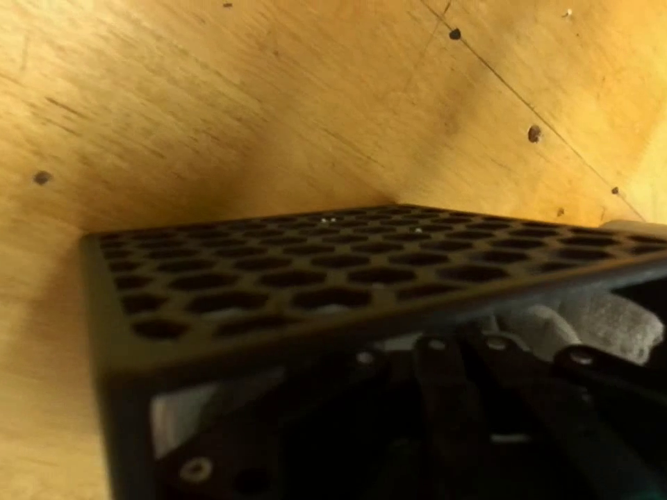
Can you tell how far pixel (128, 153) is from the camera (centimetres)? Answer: 17.8 centimetres
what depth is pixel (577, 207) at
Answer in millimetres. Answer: 286 millimetres
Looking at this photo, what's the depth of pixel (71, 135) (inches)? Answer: 6.7 inches
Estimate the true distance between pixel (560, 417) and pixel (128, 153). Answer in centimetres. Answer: 15.6 centimetres
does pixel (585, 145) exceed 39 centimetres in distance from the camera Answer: nope
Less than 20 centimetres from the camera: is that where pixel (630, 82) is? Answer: nope
